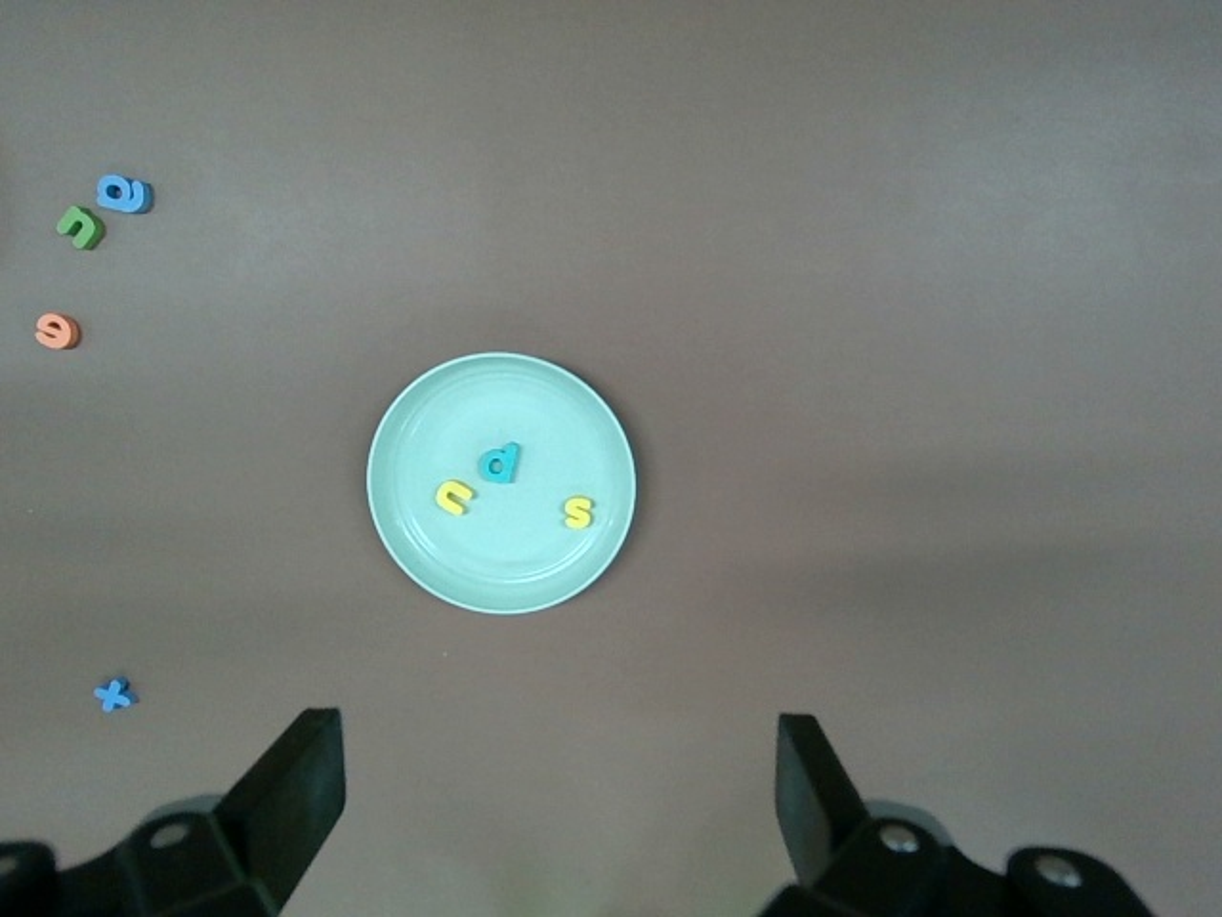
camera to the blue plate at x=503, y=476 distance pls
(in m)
About 0.557 metres
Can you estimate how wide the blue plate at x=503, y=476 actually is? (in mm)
About 199 millimetres
